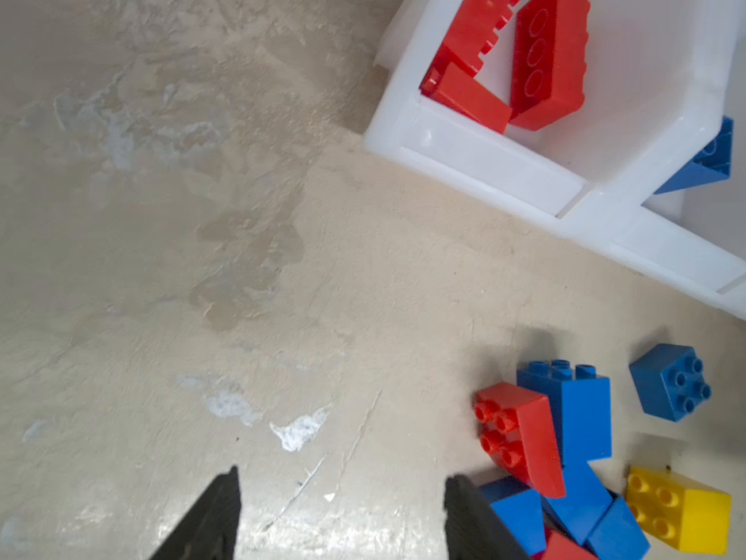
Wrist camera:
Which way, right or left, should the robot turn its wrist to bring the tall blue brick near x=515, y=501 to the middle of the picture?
right
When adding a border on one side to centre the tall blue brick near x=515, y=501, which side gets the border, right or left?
right
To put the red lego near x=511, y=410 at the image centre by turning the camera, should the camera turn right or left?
right
